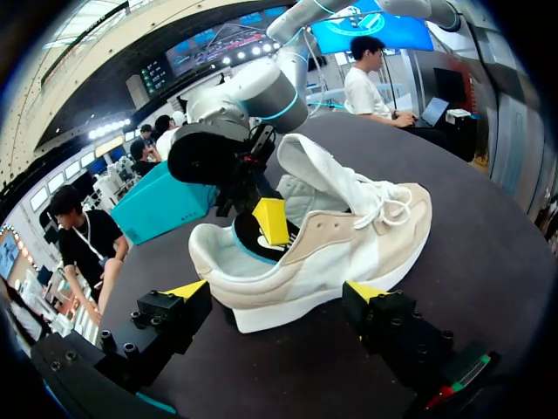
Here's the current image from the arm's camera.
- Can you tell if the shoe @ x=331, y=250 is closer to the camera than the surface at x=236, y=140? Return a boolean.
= true
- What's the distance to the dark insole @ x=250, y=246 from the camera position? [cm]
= 14
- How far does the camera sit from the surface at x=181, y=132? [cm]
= 16
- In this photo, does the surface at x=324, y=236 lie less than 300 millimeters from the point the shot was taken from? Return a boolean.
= true
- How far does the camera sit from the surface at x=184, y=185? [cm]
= 38
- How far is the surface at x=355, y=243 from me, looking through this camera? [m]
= 0.14
